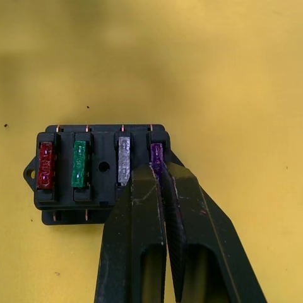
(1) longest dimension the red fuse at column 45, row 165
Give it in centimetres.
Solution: 2.3 centimetres
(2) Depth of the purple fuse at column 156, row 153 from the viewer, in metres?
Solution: 0.116 metres
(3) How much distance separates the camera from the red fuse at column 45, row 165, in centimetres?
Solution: 11.7 centimetres
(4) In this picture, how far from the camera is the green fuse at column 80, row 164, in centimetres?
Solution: 11.6 centimetres
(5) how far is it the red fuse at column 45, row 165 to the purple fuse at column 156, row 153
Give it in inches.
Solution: 2.1 inches
